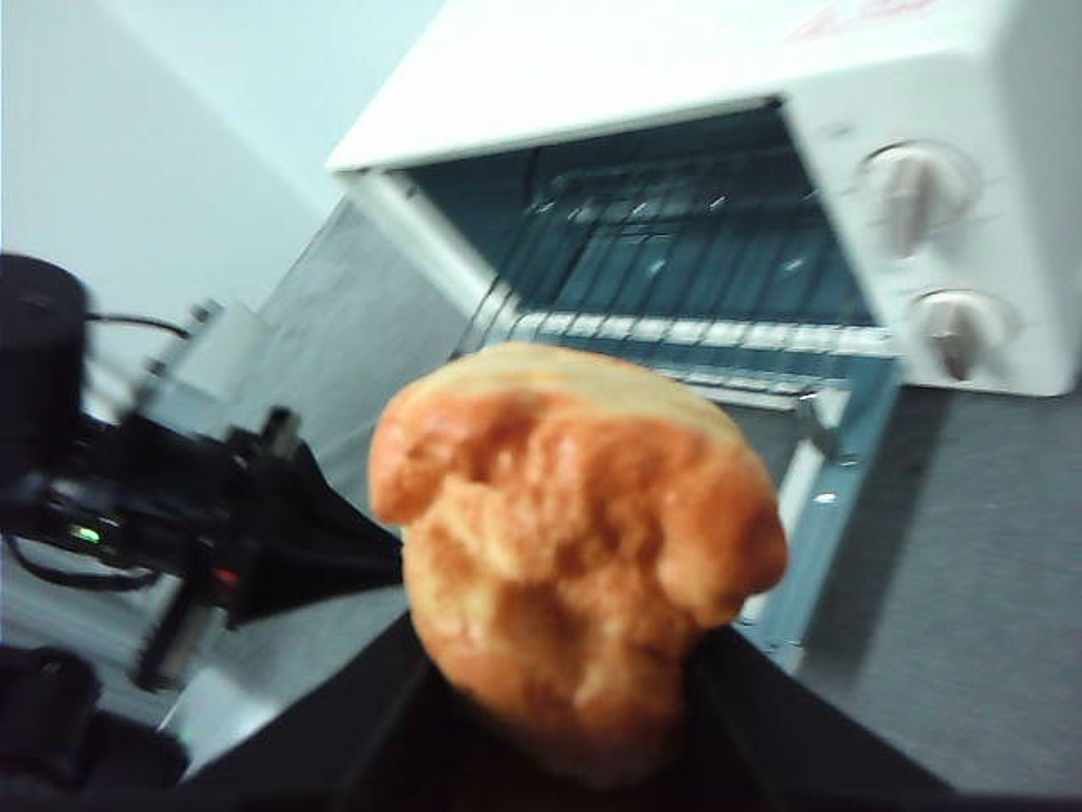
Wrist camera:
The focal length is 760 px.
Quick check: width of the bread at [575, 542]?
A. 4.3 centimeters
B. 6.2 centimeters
A
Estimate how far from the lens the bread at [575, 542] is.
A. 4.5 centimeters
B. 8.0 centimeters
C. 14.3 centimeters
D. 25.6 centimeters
B
